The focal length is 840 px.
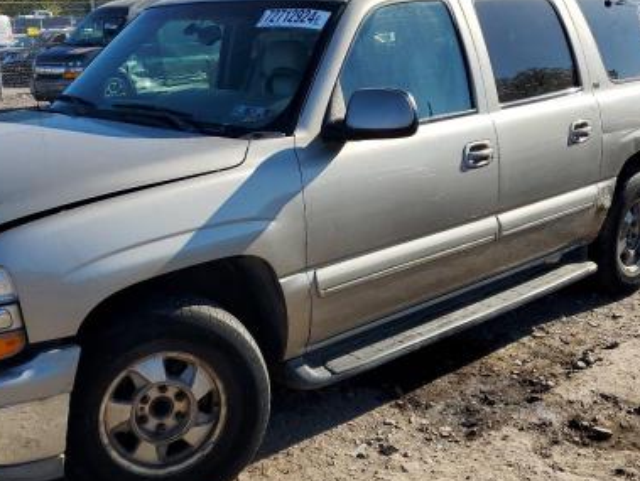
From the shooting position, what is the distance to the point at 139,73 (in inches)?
159

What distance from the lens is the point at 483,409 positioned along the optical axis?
4086mm

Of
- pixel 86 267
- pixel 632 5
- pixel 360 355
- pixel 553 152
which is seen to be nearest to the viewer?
pixel 86 267

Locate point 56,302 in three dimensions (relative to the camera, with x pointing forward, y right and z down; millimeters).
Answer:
(2628, -839, 199)

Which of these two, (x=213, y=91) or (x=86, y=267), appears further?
(x=213, y=91)

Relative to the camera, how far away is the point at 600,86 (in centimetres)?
494

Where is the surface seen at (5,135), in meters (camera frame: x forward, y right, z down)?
(3.48, -1.34, -0.45)

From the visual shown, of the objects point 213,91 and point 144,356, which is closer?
point 144,356

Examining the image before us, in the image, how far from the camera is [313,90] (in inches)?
135

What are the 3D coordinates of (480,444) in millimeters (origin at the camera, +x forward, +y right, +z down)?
(3761, 694, 890)

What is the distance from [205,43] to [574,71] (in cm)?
213

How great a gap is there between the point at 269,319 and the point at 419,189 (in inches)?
36.4

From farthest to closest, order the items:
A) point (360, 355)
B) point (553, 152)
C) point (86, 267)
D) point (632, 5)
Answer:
point (632, 5) → point (553, 152) → point (360, 355) → point (86, 267)

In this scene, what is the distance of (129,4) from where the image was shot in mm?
16017

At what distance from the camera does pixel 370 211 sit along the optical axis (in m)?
3.55

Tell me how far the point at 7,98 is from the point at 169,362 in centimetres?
1860

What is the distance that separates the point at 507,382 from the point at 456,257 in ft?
2.57

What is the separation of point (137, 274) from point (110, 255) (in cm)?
12

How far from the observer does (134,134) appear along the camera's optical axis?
341cm

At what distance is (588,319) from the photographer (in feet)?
17.3

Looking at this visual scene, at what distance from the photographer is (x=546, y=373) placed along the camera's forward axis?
449cm

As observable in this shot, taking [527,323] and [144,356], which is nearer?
[144,356]

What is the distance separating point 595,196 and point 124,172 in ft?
9.99
